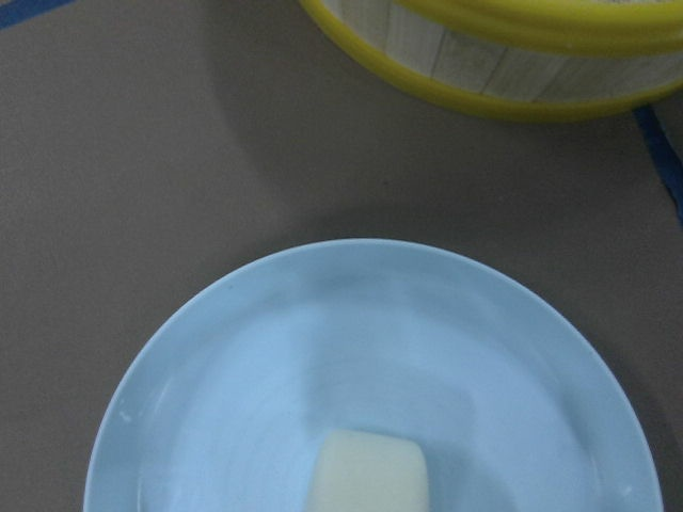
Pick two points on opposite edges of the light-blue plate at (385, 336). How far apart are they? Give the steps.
Real span ≈ 15.7 cm
Opposite edges: (125, 376), (612, 376)
Apparent span = 612 − 125 = 487 px
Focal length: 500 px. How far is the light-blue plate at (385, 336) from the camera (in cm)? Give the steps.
Depth = focal length × real span ÷ apparent span = 500 × 15.7 ÷ 487 = 16.1 cm
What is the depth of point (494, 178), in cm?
18.5
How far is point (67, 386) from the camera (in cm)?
18.9
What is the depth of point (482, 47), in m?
0.137
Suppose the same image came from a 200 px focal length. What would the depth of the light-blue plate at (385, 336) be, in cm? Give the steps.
Depth = focal length × real span ÷ apparent span = 200 × 15.7 ÷ 487 = 6.4 cm
